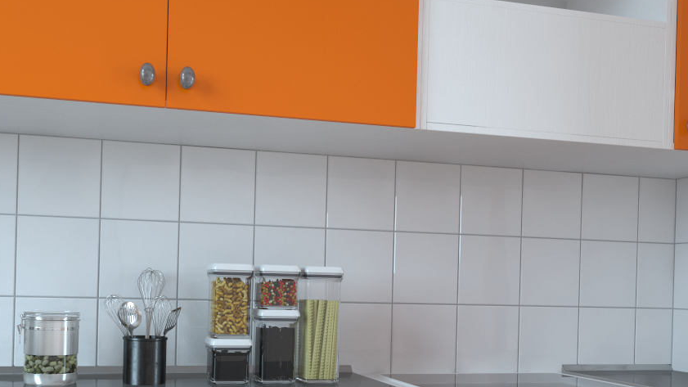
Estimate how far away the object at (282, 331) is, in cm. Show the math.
Endpoints: (210, 324), (338, 324)
Actual size: about 28.7 cm
Size in the image = 338 - 210 = 128 px
Focal length: about 720 px
Distance = focal length * actual size / size in the image = 720 * 28.7 / 128 = 161.4 cm
